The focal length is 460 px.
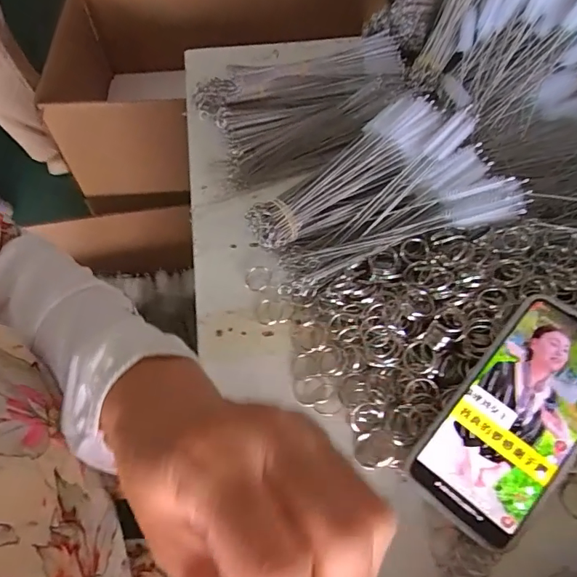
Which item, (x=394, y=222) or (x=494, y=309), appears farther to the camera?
(x=394, y=222)

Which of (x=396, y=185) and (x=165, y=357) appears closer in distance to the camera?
(x=165, y=357)

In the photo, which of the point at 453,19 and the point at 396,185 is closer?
the point at 396,185

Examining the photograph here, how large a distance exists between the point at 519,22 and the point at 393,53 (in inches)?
5.22

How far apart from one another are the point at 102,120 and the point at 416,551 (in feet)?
2.33

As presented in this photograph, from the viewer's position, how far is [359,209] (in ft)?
1.39

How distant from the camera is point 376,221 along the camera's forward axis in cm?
41.0

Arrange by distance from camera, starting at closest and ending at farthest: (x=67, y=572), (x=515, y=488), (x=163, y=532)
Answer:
(x=163, y=532), (x=67, y=572), (x=515, y=488)

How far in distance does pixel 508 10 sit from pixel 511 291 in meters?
0.33

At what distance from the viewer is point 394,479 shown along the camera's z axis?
321 mm

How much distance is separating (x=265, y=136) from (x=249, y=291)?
0.19 metres

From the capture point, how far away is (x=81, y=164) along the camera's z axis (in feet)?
2.58

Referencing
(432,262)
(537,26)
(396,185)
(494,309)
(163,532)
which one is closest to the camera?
(163,532)

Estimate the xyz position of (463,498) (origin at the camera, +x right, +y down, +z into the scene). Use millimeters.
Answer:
(114, 136, 296)

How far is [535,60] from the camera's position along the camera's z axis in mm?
488

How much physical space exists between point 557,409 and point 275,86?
0.43 meters

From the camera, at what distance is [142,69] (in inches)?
42.25

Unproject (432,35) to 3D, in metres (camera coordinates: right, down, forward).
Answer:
(0.161, -0.284, 0.513)

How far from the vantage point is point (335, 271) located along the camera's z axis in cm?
39.0

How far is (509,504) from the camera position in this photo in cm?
28.9

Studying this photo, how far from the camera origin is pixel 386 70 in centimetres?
53.1

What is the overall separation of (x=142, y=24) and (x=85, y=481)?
1016 millimetres

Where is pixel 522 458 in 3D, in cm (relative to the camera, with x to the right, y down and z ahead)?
(15.2, 11.0, 29.6)
